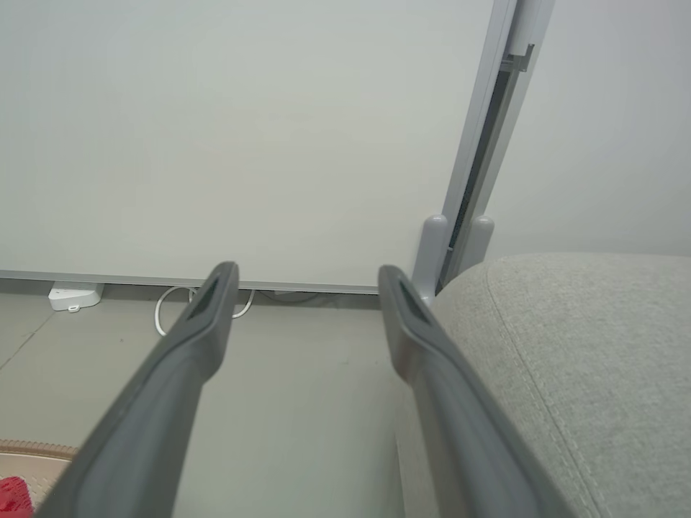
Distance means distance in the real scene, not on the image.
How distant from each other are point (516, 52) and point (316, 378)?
57.7 centimetres

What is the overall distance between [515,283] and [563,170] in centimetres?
38.1

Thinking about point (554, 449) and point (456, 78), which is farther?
point (456, 78)

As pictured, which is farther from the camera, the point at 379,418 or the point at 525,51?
the point at 379,418

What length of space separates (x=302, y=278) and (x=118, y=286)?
0.44 meters

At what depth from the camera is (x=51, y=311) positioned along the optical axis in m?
0.66

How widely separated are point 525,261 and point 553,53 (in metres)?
0.34

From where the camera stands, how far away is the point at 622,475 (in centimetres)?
17.3

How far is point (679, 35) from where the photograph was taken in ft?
1.55

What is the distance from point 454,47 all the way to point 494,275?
13.12 inches

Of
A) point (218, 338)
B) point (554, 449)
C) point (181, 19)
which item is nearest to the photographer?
point (218, 338)

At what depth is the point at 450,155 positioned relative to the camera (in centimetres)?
56.0

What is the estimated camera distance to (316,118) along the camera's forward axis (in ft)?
1.70

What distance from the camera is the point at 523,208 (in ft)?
2.04

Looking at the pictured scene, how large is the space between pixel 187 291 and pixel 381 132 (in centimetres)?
53.6

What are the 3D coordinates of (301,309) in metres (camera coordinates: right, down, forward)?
(-0.096, 0.107, 0.746)

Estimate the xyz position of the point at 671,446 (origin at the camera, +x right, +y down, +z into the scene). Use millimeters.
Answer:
(159, 91, 177)

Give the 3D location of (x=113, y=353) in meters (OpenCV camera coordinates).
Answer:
(-0.423, 0.173, 0.599)

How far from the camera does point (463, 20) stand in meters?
0.46

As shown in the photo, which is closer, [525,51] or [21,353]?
[525,51]

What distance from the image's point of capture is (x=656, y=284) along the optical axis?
0.29 meters

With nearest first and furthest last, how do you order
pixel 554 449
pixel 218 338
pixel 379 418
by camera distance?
1. pixel 218 338
2. pixel 554 449
3. pixel 379 418

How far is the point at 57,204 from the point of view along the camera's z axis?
22.26 inches
